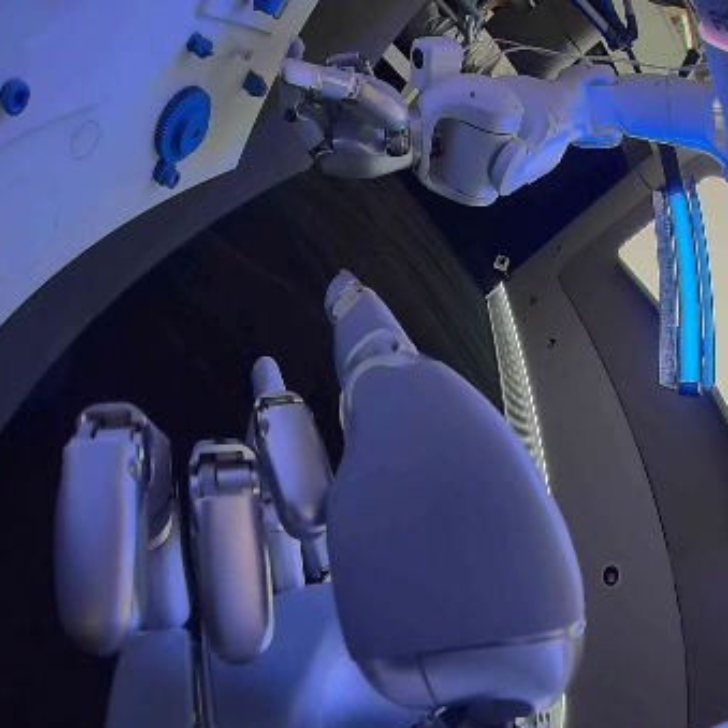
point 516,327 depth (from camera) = 90 in
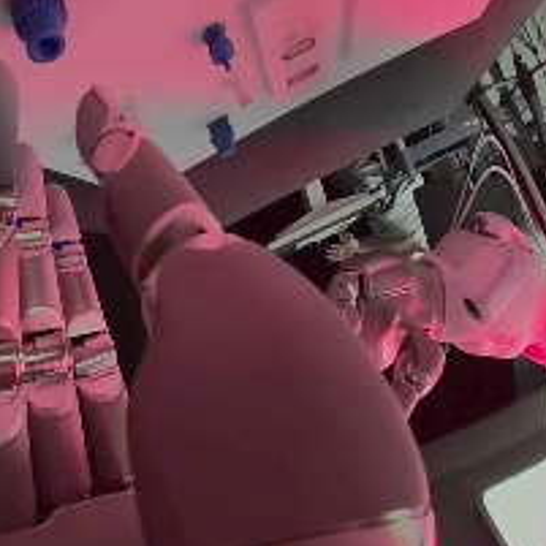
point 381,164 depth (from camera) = 68 in
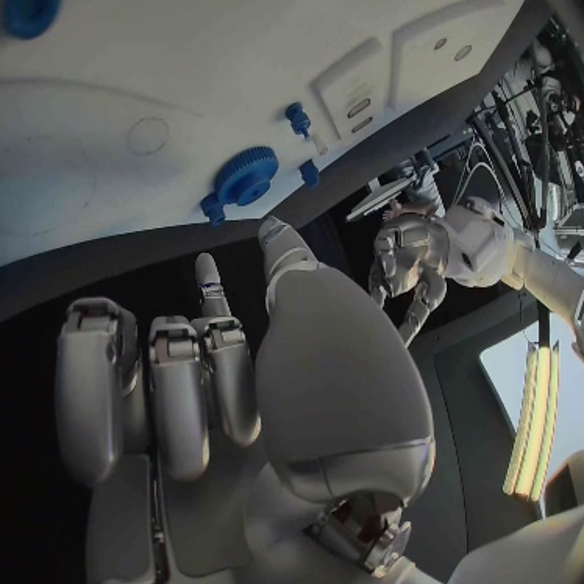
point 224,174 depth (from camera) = 6 in
